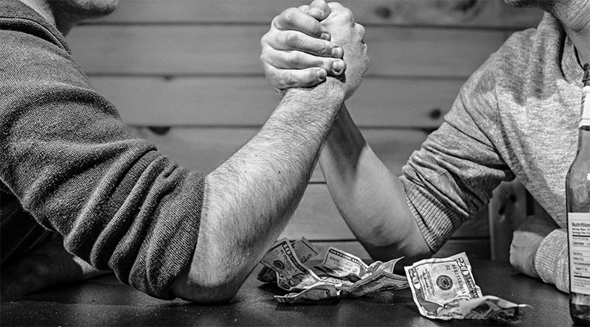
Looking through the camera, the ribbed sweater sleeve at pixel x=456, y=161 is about 4.2 ft away.
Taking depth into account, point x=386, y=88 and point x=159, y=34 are 1.4 ft apart.
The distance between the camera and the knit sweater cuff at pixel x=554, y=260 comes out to 3.6 ft.
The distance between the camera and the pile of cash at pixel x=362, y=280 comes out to 3.2 ft.
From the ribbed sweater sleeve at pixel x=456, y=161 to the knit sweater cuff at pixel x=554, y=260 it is 0.8 ft.
